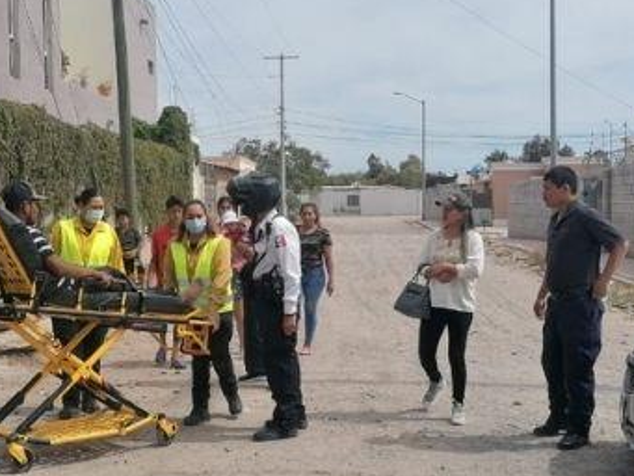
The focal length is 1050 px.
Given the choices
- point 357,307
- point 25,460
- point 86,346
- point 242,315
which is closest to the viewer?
point 25,460

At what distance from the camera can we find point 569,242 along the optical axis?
22.6 feet

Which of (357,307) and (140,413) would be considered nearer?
(140,413)

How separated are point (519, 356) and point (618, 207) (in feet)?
54.1

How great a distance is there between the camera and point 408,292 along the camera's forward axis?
7.75 meters

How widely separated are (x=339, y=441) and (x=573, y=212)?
2.20m

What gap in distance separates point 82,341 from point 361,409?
2329mm

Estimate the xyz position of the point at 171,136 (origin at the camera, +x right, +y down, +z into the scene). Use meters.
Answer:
(-4.92, -3.42, 35.53)

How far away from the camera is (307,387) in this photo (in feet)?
30.6

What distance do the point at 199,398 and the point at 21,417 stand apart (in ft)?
4.58

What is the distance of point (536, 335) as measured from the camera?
1282cm

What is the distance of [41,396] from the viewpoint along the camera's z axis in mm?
8726

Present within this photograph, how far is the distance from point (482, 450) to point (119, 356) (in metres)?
5.40

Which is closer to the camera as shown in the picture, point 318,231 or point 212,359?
point 212,359

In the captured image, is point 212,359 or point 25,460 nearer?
point 25,460

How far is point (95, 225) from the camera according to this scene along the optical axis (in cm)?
818

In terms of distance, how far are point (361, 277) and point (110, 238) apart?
13.3m

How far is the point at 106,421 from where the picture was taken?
22.7ft

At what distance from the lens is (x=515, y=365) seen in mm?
10521

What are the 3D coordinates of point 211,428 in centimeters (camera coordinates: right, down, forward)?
(-77, 139, 758)

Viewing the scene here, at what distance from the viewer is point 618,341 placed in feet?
39.8

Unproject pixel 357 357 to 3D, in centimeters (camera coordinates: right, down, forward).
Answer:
(43, 127, 1108)

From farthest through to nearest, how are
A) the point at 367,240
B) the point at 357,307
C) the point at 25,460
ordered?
the point at 367,240
the point at 357,307
the point at 25,460
